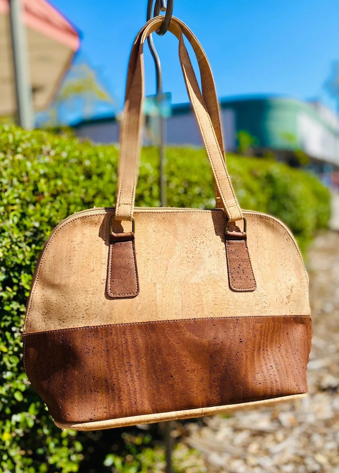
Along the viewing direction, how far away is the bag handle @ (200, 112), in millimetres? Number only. 674
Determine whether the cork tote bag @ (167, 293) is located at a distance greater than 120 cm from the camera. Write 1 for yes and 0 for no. 0
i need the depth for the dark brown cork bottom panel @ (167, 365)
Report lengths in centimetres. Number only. 63.2
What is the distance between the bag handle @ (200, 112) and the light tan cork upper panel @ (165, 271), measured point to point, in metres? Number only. 0.213
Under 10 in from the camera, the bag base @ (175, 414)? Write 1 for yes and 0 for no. 0
